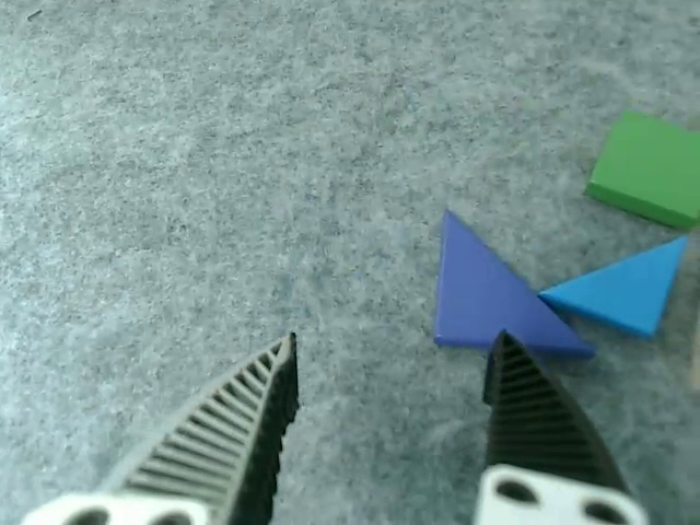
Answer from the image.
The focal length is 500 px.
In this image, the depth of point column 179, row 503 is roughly 7.4 centimeters.
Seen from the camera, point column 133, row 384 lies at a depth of 16.4 centimeters.
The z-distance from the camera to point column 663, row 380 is 13.8 centimeters.
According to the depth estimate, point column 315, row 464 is 14.5 centimeters from the camera.
